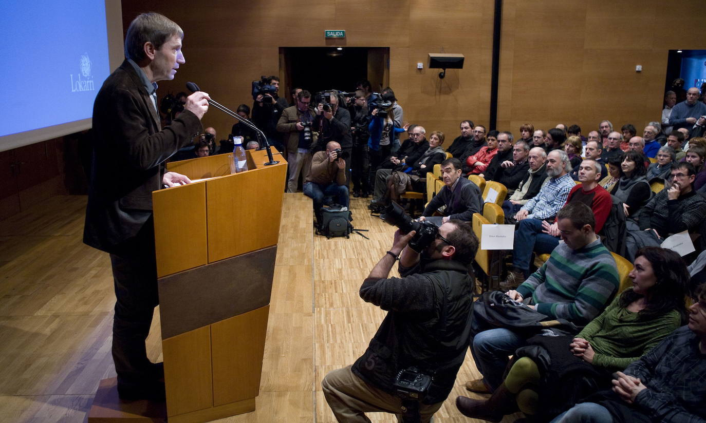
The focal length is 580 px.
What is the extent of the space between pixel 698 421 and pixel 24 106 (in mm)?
3759

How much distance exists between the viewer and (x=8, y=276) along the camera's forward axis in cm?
393

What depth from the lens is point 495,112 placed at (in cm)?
984

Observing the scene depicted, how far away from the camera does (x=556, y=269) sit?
2.99 m

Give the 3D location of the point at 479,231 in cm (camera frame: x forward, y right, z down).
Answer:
(413, 91, 14)

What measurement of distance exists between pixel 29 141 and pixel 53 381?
5.24ft

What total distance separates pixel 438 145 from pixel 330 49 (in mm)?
4165

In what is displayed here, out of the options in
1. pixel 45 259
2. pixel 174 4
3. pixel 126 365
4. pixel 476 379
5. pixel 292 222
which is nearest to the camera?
pixel 126 365

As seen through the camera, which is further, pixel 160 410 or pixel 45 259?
pixel 45 259

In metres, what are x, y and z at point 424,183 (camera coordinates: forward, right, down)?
(7.22, 0.90, -0.36)

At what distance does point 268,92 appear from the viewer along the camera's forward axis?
300 inches

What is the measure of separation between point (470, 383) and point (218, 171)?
177 cm

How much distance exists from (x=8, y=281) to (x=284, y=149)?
474 cm

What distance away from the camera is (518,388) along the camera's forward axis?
2516 millimetres

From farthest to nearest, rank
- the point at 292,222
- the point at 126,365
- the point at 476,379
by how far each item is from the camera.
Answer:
the point at 292,222 > the point at 476,379 > the point at 126,365

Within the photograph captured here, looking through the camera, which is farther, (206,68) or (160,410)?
(206,68)

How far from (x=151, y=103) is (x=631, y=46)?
9.91 metres

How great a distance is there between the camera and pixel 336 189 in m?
6.48

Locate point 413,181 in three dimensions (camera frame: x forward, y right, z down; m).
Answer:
(7.25, 0.76, -0.38)

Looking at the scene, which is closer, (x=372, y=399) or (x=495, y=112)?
(x=372, y=399)

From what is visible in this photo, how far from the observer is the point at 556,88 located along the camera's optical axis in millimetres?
9859

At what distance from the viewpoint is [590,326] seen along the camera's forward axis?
259 cm

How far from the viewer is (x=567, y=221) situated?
9.39ft
